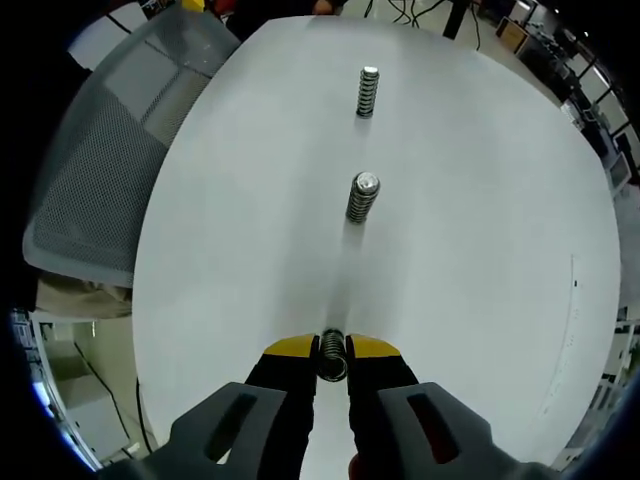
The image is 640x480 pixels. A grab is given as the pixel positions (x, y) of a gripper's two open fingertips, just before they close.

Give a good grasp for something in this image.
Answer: [[333, 93], [398, 99]]

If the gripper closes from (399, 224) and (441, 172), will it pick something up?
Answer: No

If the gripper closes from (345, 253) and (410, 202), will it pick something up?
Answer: No

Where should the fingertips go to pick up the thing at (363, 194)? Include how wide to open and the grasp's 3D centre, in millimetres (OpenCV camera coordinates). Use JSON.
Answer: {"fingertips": [[324, 202], [395, 200]], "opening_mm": 47, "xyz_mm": [21, -28, 135]}

